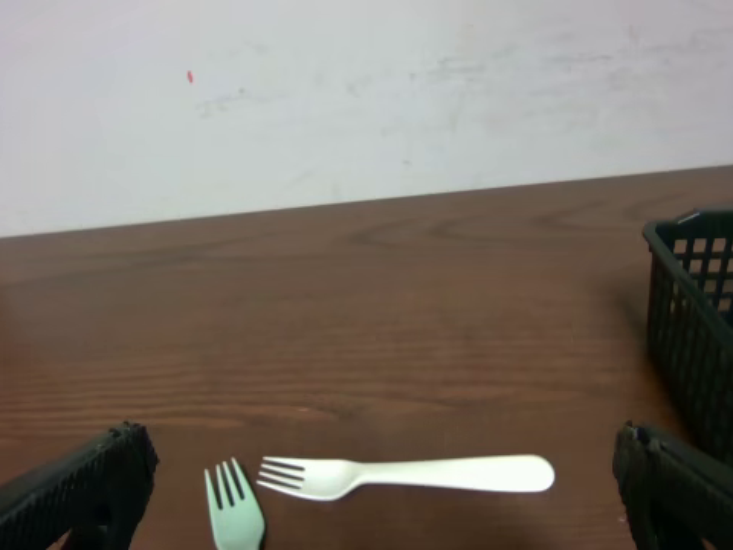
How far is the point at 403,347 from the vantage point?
14.67 inches

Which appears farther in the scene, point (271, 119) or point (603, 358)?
point (271, 119)

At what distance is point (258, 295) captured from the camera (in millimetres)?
456

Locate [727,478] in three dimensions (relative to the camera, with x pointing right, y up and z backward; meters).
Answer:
(0.049, -0.028, -0.065)

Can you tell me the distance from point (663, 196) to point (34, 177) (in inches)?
28.29

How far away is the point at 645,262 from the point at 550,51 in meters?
0.241

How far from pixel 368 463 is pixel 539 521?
97mm

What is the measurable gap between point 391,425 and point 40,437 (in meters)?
0.237

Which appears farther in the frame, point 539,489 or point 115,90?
point 115,90

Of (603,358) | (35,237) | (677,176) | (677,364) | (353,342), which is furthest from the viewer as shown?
(35,237)

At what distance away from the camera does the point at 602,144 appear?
0.562 meters

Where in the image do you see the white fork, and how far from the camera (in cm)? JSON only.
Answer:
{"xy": [406, 475], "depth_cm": 27.6}

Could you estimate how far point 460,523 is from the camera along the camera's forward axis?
0.252 meters

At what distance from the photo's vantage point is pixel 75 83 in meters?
0.529

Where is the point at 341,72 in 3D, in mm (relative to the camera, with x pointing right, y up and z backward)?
(-26, 212, -520)

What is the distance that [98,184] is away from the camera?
59.0 centimetres

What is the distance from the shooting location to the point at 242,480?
28.6 centimetres

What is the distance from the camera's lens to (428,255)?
1.586 feet
